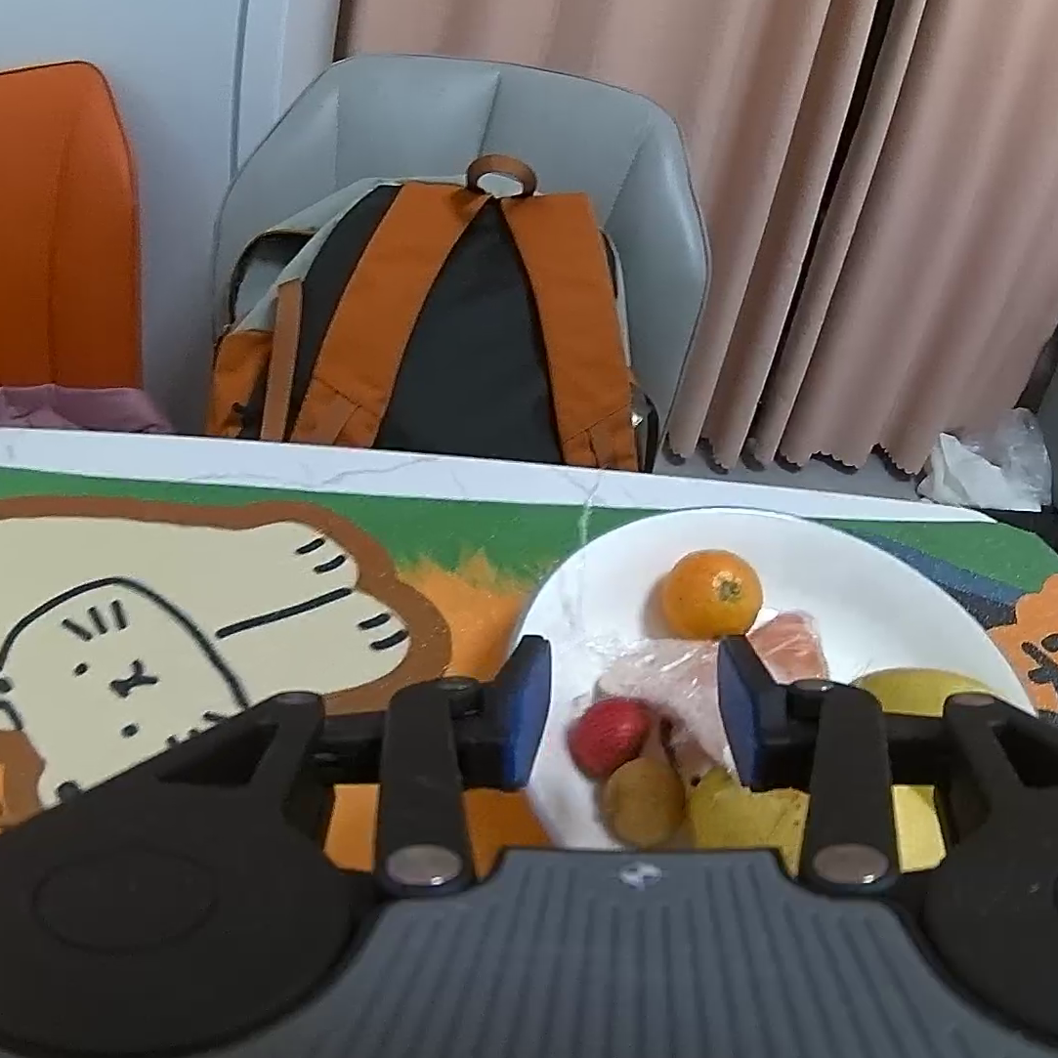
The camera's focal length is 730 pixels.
- Taking x to grow rightward, would the offset dx = x_centre - x_object for the white bowl near (x=880, y=614) be positive or negative?
- negative
- Is the horizontal gap from the white bowl near (x=880, y=614) to the left edge bigger than half the image width?
- yes
